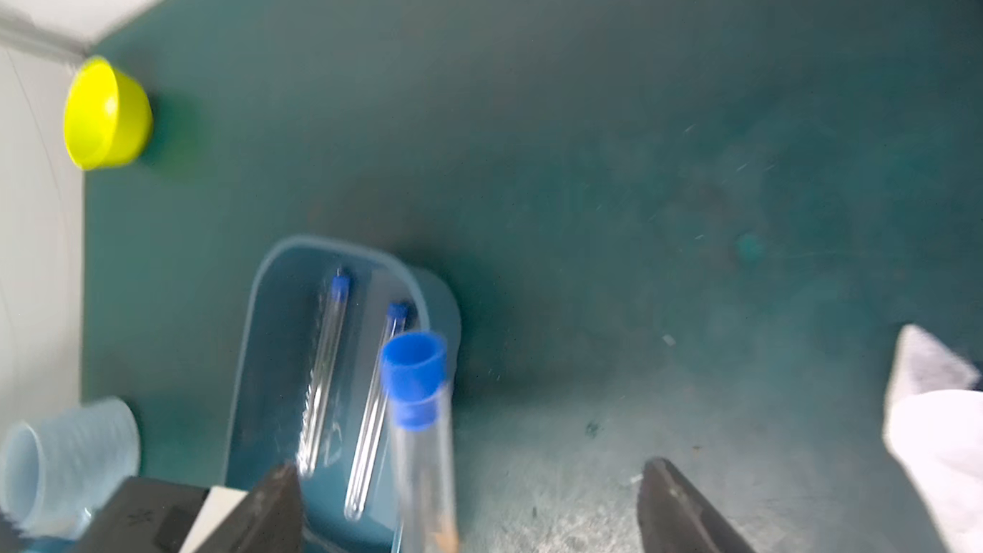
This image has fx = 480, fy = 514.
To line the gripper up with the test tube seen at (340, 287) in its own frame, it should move 104 mm to the left and 139 mm down.
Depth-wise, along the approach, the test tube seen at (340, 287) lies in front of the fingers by 274 mm.
